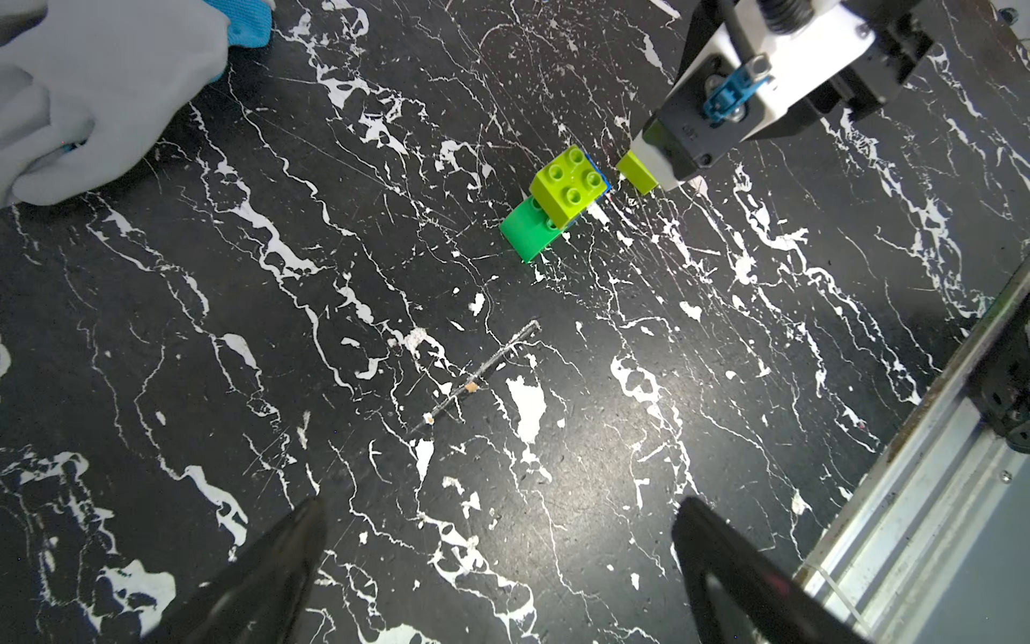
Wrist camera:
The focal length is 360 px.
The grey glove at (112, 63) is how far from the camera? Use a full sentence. The estimated depth of the grey glove at (112, 63) from the camera is 8in.
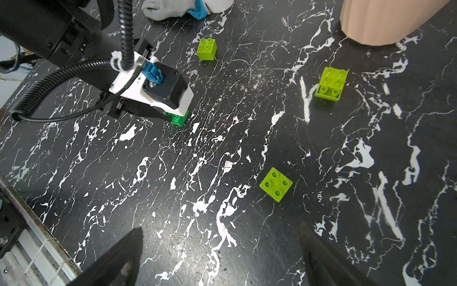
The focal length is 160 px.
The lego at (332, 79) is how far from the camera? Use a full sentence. The estimated depth of the lego at (332, 79) from the camera is 10in.
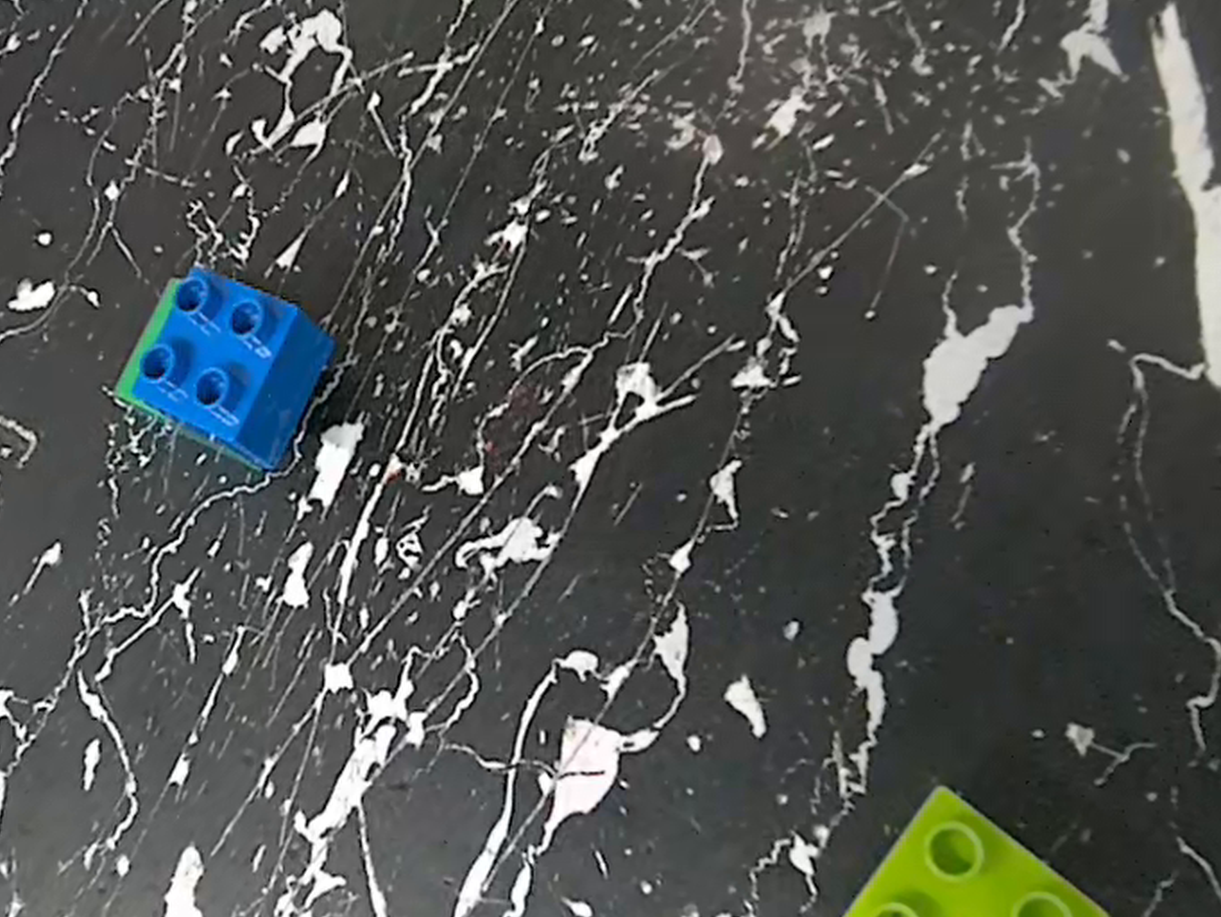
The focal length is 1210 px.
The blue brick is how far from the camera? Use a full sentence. The estimated depth of the blue brick from the camera is 11in.
